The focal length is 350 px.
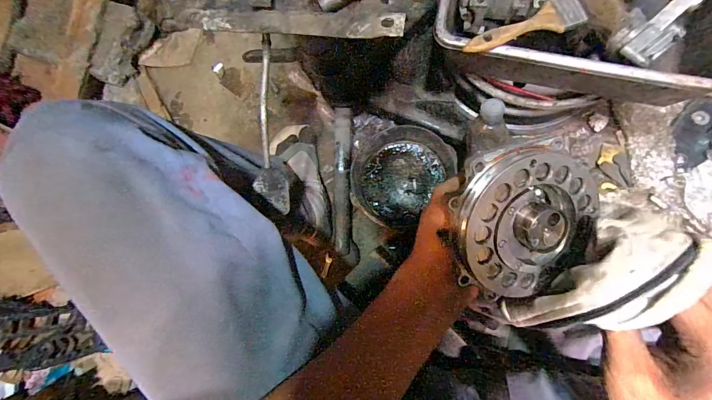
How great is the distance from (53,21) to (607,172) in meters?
1.149

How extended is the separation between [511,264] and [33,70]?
111.3cm

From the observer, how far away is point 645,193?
0.645 metres

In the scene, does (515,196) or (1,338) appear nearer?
(515,196)

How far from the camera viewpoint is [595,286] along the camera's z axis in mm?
212

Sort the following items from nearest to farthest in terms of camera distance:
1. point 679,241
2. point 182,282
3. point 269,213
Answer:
1. point 679,241
2. point 182,282
3. point 269,213

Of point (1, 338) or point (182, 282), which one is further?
point (1, 338)

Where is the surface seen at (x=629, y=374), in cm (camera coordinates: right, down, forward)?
(16.4, 10.5, 21.0)

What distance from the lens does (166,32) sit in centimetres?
82.6

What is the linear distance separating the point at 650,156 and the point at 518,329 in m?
0.424

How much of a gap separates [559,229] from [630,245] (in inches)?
1.98

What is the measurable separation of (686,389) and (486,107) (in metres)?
0.389

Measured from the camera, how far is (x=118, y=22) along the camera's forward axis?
2.525ft

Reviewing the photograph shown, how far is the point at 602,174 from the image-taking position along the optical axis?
666 millimetres

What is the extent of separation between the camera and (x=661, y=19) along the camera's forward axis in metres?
0.442

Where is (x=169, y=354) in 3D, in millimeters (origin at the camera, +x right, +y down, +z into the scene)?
(-148, 122, 281)

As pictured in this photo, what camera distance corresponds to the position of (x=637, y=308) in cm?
20.4

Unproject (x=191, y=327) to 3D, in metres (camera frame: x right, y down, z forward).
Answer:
(-0.133, 0.103, 0.287)

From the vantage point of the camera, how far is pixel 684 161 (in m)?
0.631

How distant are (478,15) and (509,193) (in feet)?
1.204

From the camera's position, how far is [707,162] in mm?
623

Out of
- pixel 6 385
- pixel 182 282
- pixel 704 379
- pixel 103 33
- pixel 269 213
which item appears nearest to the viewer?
pixel 704 379

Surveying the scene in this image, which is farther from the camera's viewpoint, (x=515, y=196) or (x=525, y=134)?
(x=525, y=134)
